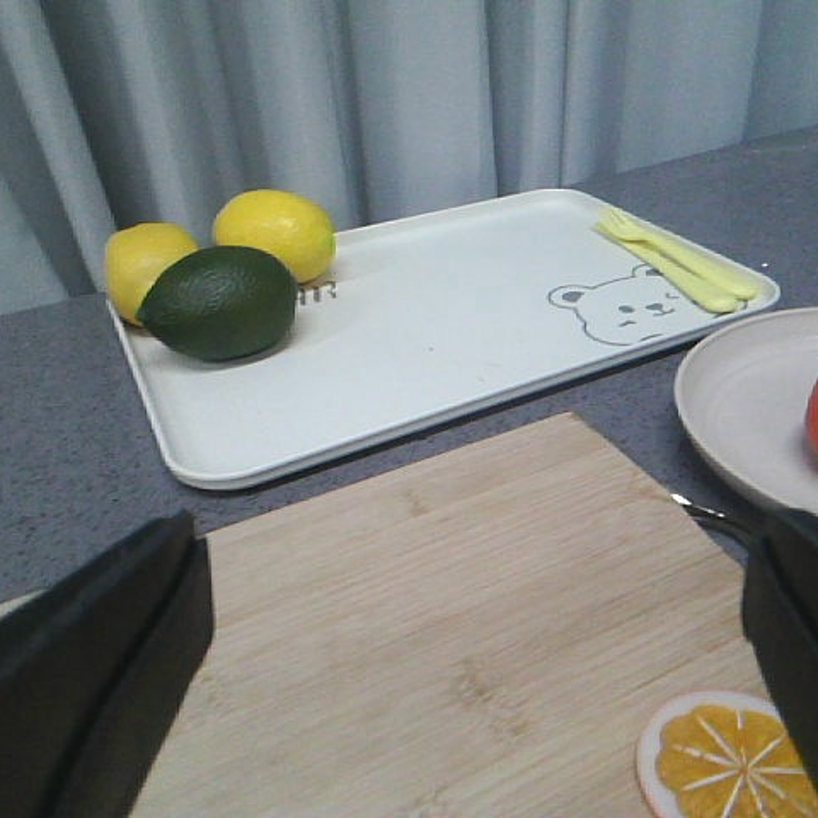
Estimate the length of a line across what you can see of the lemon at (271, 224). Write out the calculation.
Actual size ≈ 7.6 cm
Edges: (227, 204), (334, 254)
Size in the image = √((334 − 227)² + (254 − 204)²) = 118 px
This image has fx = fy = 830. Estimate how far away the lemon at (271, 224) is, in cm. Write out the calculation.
Depth = focal length × actual size ÷ size in the image = 830 × 7.6 ÷ 118 = 53.5 cm
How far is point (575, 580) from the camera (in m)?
0.31
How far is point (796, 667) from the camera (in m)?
0.09
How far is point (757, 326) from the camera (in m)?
0.46
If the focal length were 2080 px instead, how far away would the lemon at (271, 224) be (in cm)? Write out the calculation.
Depth = focal length × actual size ÷ size in the image = 2080 × 7.6 ÷ 118 = 134.0 cm
